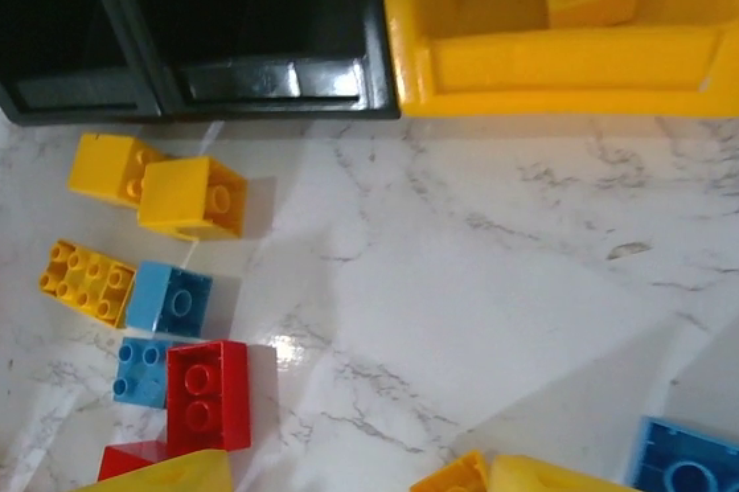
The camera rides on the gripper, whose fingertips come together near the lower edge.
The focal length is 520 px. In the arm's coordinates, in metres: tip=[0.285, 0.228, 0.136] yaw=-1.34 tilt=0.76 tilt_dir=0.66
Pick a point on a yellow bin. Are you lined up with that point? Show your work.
Yellow bin: at (473, 44)
Where the gripper would land if it went straight down: (478, 442)
Error right in the picture ≈ 0.014 m
Error up in the picture ≈ 0.139 m
Picture right, in the arm's axes = (cos(yaw), sin(yaw)) = (cos(-1.34), sin(-1.34)) = (0.229, -0.973)
Picture up, in the arm's axes = (-sin(yaw), cos(yaw)) = (0.973, 0.229)
Move = error right × picture right + error up × picture up = 0.014 × (0.229, -0.973) + 0.139 × (0.973, 0.229) = (0.138, 0.018) m
New position = tip + move = (0.285, 0.228) + (0.138, 0.018) = (0.423, 0.246) m
Distance to move = √(0.138² + 0.018²) = 0.139 m
Lined up (within 0.02 m)? 0.139 ≥ 0.02, so no
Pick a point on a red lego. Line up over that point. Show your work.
Red lego: at (206, 373)
Where the gripper would land if it went straight down: (478, 442)
Error right in the picture ≈ -0.117 m
Error up in the picture ≈ 0.028 m
Picture right, in the arm's axes = (cos(yaw), sin(yaw)) = (cos(-1.34), sin(-1.34)) = (0.229, -0.973)
Picture up, in the arm's axes = (-sin(yaw), cos(yaw)) = (0.973, 0.229)
Move = error right × picture right + error up × picture up = -0.117 × (0.229, -0.973) + 0.028 × (0.973, 0.229) = (0.000, 0.120) m
New position = tip + move = (0.285, 0.228) + (0.000, 0.120) = (0.285, 0.348) m
Distance to move = √(0.000² + 0.120²) = 0.120 m
Lined up before moving (within 0.02 m)? 0.120 ≥ 0.02, so no
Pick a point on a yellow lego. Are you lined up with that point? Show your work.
Yellow lego: at (86, 281)
Where the gripper would land if it went straight down: (478, 442)
Error right in the picture ≈ -0.194 m
Error up in the picture ≈ 0.078 m
Picture right, in the arm's axes = (cos(yaw), sin(yaw)) = (cos(-1.34), sin(-1.34)) = (0.229, -0.973)
Picture up, in the arm's axes = (-sin(yaw), cos(yaw)) = (0.973, 0.229)
Move = error right × picture right + error up × picture up = -0.194 × (0.229, -0.973) + 0.078 × (0.973, 0.229) = (0.031, 0.207) m
New position = tip + move = (0.285, 0.228) + (0.031, 0.207) = (0.316, 0.435) m
Distance to move = √(0.031² + 0.207²) = 0.209 m
Lined up (within 0.02 m)? 0.209 ≥ 0.02, so no
